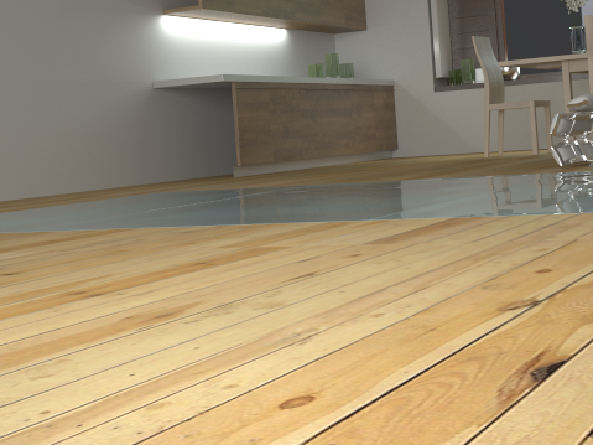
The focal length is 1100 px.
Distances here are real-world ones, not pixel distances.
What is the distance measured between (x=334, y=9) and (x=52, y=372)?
31.5ft

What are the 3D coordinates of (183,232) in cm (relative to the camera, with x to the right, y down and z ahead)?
(-35, 3, 344)

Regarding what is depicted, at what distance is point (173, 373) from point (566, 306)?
0.58 m

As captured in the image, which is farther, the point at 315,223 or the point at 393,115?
the point at 393,115

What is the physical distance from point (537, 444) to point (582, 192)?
3079 millimetres

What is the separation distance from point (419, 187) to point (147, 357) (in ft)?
12.1

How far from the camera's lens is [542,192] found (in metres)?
4.03

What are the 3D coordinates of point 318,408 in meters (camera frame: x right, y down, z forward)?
(0.02, 0.18, 1.09)

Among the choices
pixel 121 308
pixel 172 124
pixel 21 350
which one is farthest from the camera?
pixel 172 124

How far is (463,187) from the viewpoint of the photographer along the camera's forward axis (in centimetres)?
475

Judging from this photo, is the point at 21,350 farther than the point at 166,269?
No

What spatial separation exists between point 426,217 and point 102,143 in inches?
204

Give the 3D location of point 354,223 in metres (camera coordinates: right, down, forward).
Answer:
(0.17, 0.00, 3.27)

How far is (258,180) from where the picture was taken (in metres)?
7.59

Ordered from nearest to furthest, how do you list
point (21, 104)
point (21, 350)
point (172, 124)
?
point (21, 350) → point (21, 104) → point (172, 124)

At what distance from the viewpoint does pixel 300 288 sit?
1.96 meters

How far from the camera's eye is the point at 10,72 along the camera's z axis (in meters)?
7.30

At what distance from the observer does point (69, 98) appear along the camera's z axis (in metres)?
7.82

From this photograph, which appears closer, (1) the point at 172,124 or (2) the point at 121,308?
(2) the point at 121,308

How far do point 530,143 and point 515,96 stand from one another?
0.48m

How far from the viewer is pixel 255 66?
33.0 feet

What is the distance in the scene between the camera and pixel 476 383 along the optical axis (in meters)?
1.14

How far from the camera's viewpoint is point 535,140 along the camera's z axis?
877 cm
